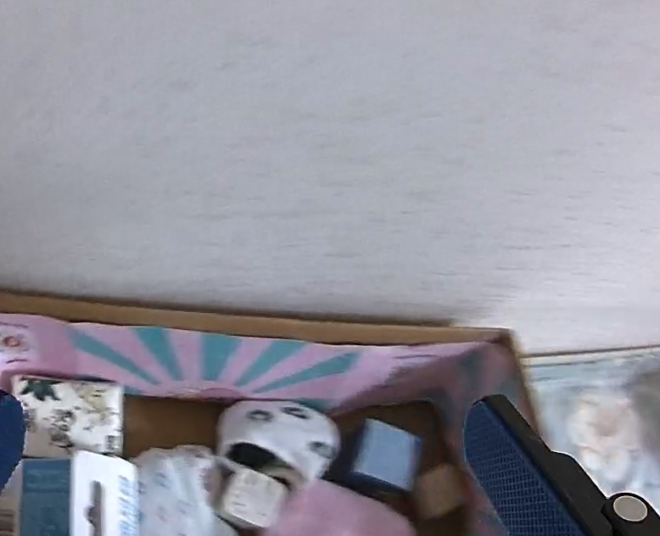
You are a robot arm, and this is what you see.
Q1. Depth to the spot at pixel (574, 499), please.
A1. 0.074 meters

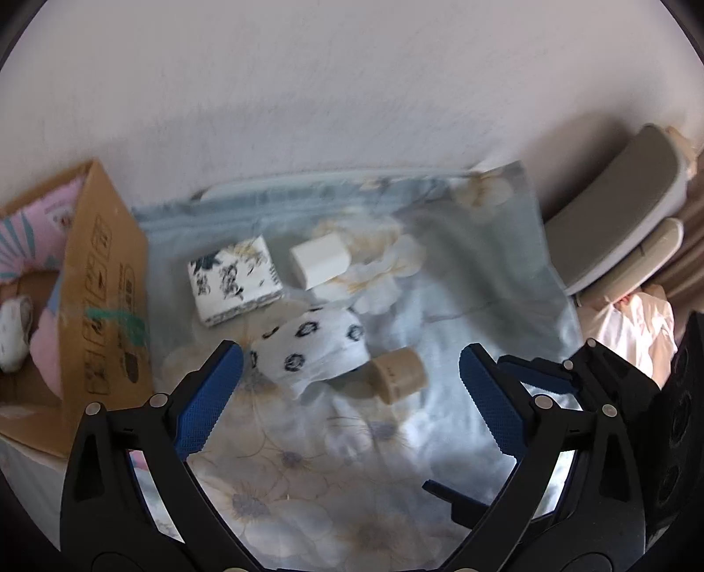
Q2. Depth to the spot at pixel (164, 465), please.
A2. 0.047 meters

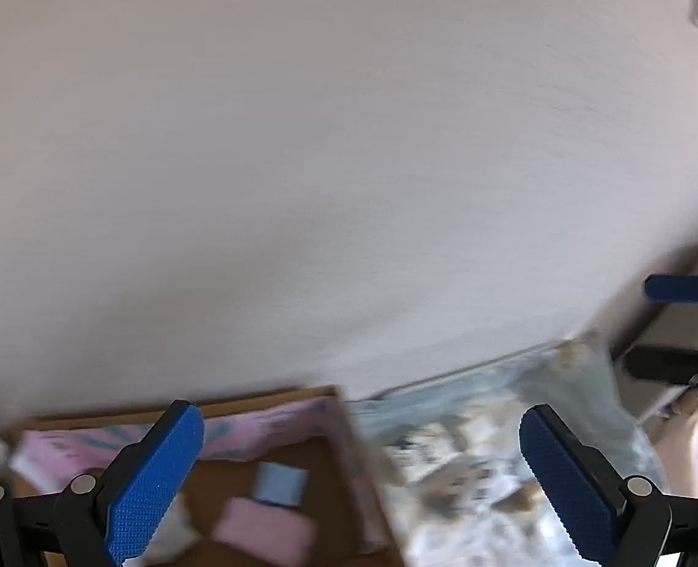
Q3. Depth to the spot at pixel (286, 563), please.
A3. 0.273 meters

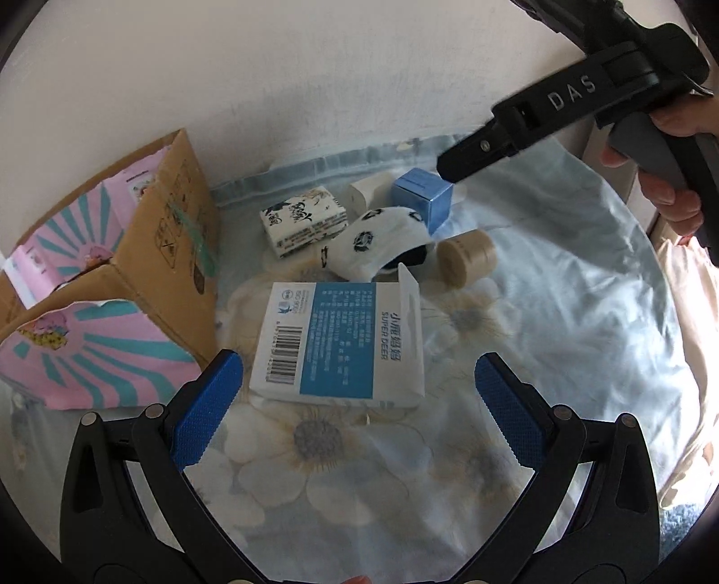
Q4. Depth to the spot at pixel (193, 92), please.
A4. 0.168 meters

